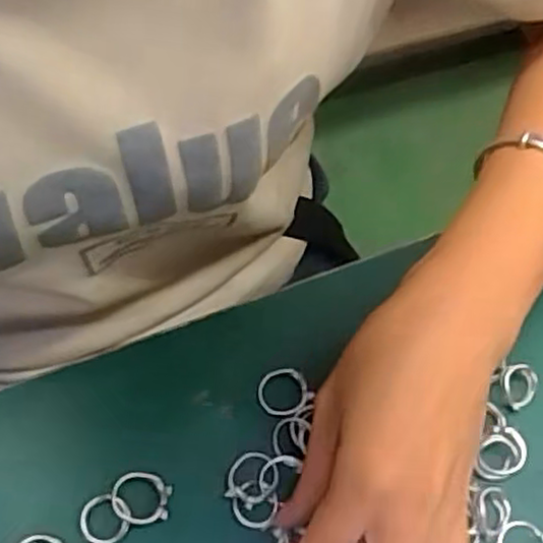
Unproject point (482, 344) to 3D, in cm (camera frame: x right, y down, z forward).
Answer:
(8.3, 2.9, 28.0)

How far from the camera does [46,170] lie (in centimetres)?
24.2

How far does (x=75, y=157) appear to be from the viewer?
243 millimetres

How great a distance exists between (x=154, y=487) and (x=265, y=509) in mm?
49

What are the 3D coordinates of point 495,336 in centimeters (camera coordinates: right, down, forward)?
(9.0, 2.6, 28.5)

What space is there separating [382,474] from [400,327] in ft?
0.188

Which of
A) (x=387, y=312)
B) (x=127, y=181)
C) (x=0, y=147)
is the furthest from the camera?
(x=387, y=312)

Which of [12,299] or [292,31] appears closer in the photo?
[292,31]

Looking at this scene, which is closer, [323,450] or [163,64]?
[163,64]

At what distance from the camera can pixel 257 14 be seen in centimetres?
23.9

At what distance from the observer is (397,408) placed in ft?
0.843

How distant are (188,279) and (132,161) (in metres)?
0.150

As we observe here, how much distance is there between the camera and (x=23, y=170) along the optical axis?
0.783ft

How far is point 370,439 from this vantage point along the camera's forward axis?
0.253 meters

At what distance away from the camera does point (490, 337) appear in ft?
0.927

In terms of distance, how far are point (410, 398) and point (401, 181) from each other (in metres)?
1.033

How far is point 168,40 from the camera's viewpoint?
0.770 ft

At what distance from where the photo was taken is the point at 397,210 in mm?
1245

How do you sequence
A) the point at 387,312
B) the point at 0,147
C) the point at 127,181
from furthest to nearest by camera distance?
the point at 387,312 > the point at 127,181 > the point at 0,147

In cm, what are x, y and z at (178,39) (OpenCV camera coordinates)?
(-3.1, -7.6, 23.5)

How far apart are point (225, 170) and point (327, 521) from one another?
5.23 inches

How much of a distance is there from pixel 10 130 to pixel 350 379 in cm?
14.9

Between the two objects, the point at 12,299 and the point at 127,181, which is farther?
the point at 12,299
